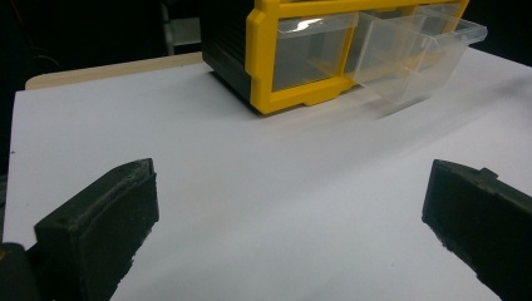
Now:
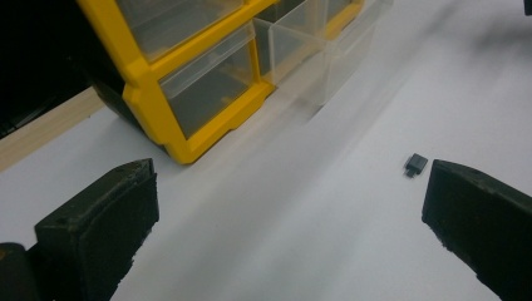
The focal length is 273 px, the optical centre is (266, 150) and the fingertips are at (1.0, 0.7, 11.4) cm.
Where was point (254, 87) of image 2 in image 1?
[334, 78]
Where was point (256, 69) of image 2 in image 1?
[341, 67]
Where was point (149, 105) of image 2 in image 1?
[264, 32]
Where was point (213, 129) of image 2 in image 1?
[293, 95]
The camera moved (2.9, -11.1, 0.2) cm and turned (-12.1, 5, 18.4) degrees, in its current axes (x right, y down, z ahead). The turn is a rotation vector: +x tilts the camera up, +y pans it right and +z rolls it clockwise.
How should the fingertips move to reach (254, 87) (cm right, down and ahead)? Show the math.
Same point in image 1: (334, 78)
Lens distortion: small
With the camera's turn undone = (334, 78) rotated by (12.1, -5, -18.4) degrees = (277, -2)
Disparity in y = -2 - 87 = -89 px
Pixels from centre = -2 - 150 = -152 px
Depth = (focal length * move down - pixels from centre * move ahead) / disparity = (273 * (-11.1) - (-152) * 0.2) / (-89) = (-3030.3 - (-30.4)) / (-89) = -2999.9 / (-89) = 33.7 cm
Right of the camera = (x - centre x) * depth / focal length = (254 - 266) * 33.7 / 273 = -1.5 cm
Down from the camera = (y - centre y) * depth / focal length = (87 - 150) * 33.7 / 273 = -7.8 cm
Offset = (right, down, depth) - fingertips = (-1.5, -7.8, 33.7) - (1.0, 0.7, 11.4) = (-2.5, -8.5, 22.3) cm
If I closed now, would that point be between the fingertips? no
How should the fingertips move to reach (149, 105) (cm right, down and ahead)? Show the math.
Same point in image 1: (264, 32)
Lens distortion: small
With the camera's turn undone = (264, 32) rotated by (12.1, -5, -18.4) degrees = (186, -33)
Disparity in y = -33 - 105 = -138 px
Pixels from centre = -33 - 150 = -183 px
Depth = (focal length * move down - pixels from centre * move ahead) / disparity = (273 * (-11.1) - (-183) * 0.2) / (-138) = (-3030.3 - (-36.6)) / (-138) = -2993.7 / (-138) = 21.7 cm
Right of the camera = (x - centre x) * depth / focal length = (149 - 266) * 21.7 / 273 = -9.3 cm
Down from the camera = (y - centre y) * depth / focal length = (105 - 150) * 21.7 / 273 = -3.6 cm
Offset = (right, down, depth) - fingertips = (-9.3, -3.6, 21.7) - (1.0, 0.7, 11.4) = (-10.3, -4.3, 10.3) cm
If I closed now, would that point be between the fingertips? no
